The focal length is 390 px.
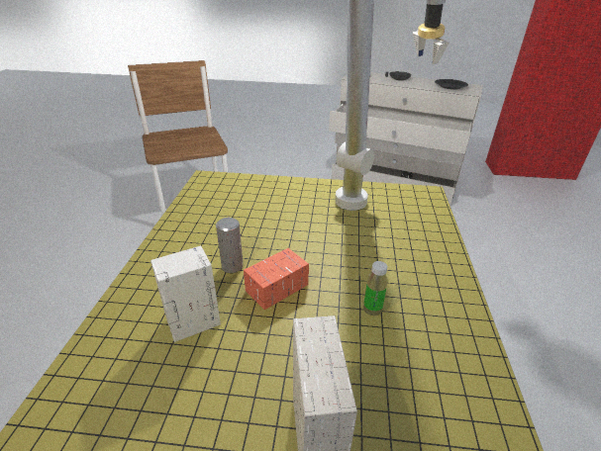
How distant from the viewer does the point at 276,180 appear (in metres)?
1.343

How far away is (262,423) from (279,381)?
0.270ft

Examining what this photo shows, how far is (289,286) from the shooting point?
87.0 cm

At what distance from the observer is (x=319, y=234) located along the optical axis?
3.553ft

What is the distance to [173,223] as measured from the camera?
1123 mm

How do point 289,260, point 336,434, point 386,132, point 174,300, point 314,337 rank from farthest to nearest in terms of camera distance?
point 386,132, point 289,260, point 174,300, point 314,337, point 336,434

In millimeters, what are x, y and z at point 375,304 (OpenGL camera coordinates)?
(159, -167, -819)

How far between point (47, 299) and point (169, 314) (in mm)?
1486

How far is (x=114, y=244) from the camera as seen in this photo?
7.246 ft

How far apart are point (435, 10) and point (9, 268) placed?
2273 millimetres

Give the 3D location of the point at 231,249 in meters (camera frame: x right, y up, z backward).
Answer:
(-0.160, -0.056, -0.902)

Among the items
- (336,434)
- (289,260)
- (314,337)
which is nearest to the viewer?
(336,434)

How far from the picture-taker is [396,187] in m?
1.314

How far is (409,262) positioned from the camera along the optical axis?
988 millimetres

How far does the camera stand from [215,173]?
138.0 centimetres

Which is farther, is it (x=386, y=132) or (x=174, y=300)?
(x=386, y=132)

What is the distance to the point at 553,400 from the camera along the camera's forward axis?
57.13 inches

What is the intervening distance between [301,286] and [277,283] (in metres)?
0.084

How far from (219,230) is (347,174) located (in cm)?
45.3

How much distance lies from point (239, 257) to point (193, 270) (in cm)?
22.5

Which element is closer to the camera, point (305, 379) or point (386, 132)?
point (305, 379)

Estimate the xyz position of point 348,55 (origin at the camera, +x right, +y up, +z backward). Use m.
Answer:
(0.117, 0.416, -0.952)
